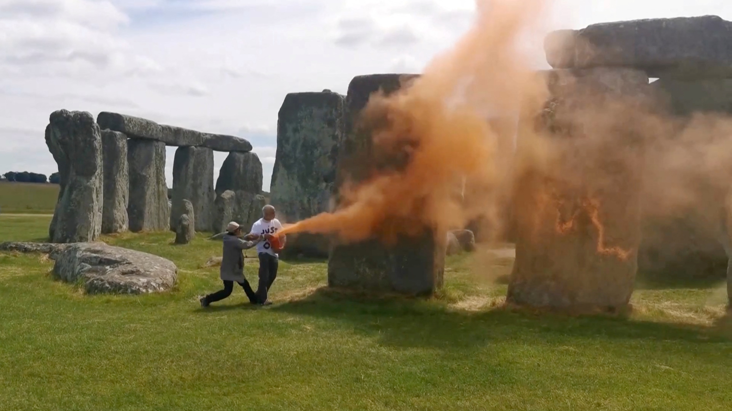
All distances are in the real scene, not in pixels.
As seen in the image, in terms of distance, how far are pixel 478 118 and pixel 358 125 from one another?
5.96ft

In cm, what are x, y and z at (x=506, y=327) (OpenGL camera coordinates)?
(172, -149, -945)

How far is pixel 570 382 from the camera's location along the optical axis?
283 inches

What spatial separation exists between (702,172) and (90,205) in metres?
13.4

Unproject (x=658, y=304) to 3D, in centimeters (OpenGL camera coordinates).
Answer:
(444, -150, -1170)

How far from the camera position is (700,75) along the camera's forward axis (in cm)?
1130

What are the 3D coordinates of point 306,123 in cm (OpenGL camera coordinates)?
(-161, 223, -2106)

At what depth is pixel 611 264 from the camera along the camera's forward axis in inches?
408

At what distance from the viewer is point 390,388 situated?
6.89 m

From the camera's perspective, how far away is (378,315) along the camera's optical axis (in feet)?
33.7

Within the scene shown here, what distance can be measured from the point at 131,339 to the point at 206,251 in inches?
430

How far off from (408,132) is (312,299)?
9.31ft

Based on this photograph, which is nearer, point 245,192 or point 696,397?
point 696,397

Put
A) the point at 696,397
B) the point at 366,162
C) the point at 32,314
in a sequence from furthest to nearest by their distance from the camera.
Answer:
1. the point at 366,162
2. the point at 32,314
3. the point at 696,397

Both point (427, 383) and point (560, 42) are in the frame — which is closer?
point (427, 383)

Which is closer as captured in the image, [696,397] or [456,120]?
[696,397]

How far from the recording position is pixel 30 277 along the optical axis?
507 inches

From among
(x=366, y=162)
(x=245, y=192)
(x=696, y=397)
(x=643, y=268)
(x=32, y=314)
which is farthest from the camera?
(x=245, y=192)

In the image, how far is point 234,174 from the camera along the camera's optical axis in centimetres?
2944

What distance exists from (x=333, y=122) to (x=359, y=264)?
993 cm

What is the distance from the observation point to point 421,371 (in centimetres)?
741

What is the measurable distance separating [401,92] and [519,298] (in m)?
3.46

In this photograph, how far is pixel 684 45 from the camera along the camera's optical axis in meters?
10.5
